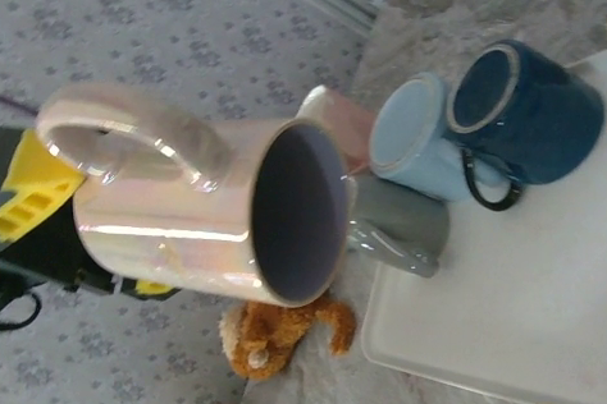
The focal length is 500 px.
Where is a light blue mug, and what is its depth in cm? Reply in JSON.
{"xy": [414, 154], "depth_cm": 42.4}
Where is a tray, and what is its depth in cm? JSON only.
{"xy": [597, 297], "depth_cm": 33.2}
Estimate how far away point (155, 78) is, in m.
0.730
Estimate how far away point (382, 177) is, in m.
0.462
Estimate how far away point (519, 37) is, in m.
0.491
